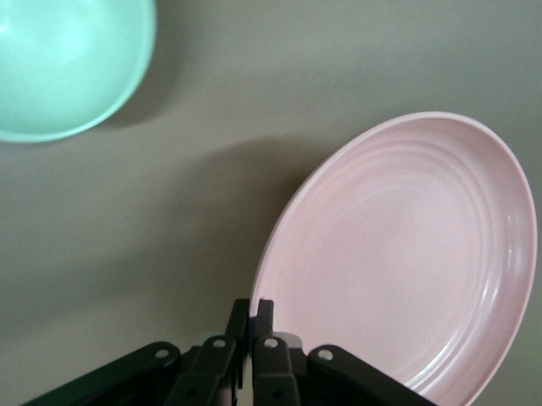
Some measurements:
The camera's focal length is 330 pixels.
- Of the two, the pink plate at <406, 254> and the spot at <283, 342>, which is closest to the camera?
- The spot at <283, 342>.
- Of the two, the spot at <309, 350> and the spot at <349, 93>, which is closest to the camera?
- The spot at <309, 350>.
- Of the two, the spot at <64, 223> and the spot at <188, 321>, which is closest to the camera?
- The spot at <64, 223>.
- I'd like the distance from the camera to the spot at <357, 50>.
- 260 mm.
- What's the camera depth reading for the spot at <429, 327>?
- 237 mm.
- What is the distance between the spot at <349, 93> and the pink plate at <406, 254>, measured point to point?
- 136 mm.
